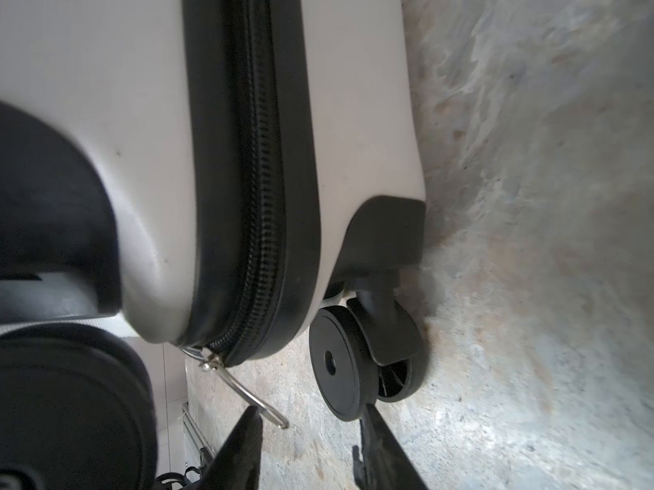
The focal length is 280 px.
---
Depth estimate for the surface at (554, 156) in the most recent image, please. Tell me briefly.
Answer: Roughly 0.115 m.
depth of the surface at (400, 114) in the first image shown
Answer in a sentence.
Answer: It's roughly 0.128 m from the lens.
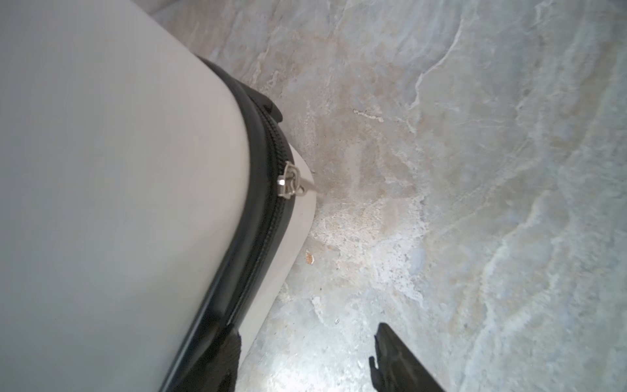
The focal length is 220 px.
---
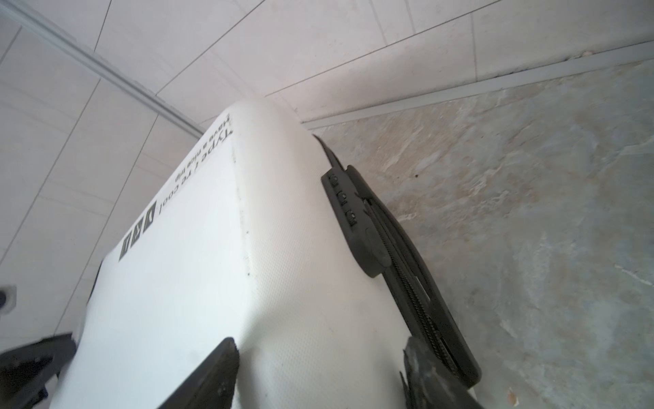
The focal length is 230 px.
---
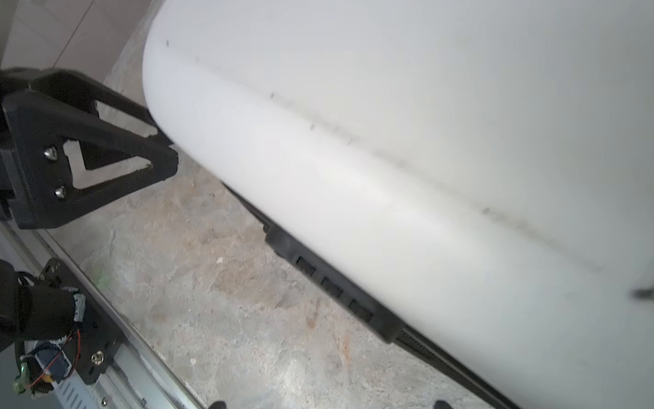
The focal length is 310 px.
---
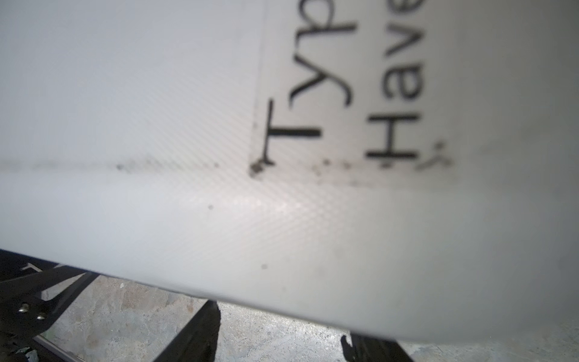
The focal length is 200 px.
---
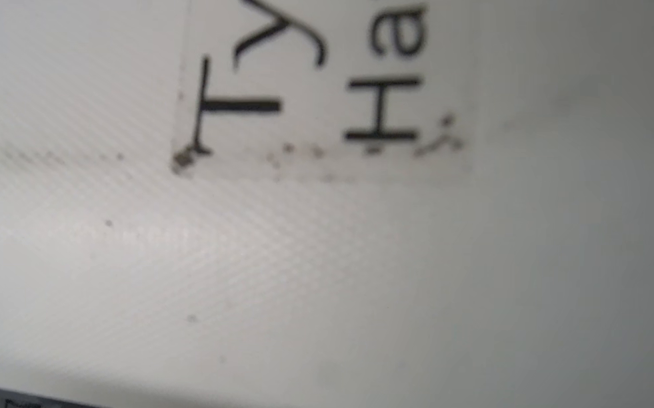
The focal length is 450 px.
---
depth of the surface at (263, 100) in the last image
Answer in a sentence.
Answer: It's about 0.057 m away.
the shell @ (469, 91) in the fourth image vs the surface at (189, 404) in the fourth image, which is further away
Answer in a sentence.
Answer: That's the surface at (189, 404) in the fourth image.
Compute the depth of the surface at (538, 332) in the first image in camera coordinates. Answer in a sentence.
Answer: The surface at (538, 332) in the first image sits about 0.117 m away.
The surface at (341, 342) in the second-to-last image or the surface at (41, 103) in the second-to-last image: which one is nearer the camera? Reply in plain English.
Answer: The surface at (41, 103) in the second-to-last image, by the look of it.
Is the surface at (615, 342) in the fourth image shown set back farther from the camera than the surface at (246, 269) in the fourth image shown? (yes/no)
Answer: no
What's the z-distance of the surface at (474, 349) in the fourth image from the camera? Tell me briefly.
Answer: Maybe 0.077 m.
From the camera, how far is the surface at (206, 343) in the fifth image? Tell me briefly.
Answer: 0.075 m, roughly.
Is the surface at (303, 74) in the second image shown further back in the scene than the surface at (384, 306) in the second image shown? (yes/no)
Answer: yes
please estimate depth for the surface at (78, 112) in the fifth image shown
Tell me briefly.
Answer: 0.062 m, roughly.
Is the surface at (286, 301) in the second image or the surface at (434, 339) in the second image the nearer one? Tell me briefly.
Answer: The surface at (434, 339) in the second image, I think.
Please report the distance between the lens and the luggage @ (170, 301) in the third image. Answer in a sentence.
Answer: That's 0.146 m.
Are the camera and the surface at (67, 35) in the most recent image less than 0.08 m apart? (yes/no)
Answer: yes
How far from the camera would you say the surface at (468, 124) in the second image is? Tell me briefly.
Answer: About 0.164 m from the camera.
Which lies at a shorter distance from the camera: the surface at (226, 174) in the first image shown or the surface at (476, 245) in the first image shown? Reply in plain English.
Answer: Should be the surface at (226, 174) in the first image shown.
